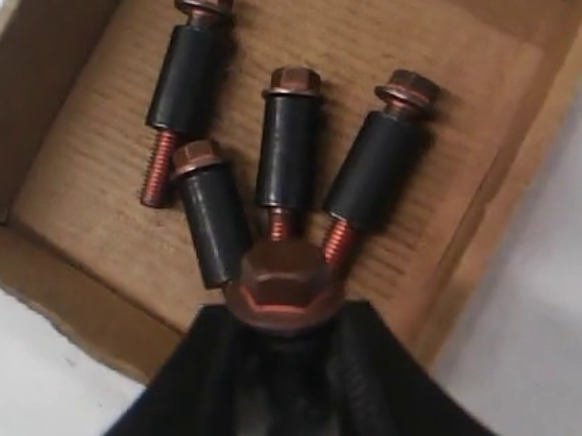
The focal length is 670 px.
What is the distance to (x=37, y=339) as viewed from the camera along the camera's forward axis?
0.766ft

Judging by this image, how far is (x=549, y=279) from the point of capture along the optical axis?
0.20 m

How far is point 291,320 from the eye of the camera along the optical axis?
0.343ft

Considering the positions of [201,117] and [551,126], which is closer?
[551,126]

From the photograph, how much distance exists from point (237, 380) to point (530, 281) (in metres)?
0.12

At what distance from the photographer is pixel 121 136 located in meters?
0.23

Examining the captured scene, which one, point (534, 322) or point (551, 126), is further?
point (534, 322)

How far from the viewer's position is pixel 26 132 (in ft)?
0.75

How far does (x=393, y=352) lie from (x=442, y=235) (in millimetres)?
111

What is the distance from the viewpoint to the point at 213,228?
8.14 inches

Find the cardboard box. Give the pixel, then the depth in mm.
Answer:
(529, 128), 162 mm

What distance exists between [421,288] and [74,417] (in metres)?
0.12

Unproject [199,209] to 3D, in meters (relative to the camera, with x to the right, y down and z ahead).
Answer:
(-0.028, -0.003, 0.208)

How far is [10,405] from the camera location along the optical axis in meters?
0.23

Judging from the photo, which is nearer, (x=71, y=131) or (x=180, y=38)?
(x=180, y=38)

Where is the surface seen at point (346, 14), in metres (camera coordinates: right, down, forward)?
(0.019, -0.068, 0.219)

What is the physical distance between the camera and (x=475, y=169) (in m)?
0.20

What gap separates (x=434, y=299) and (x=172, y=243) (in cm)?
9.3
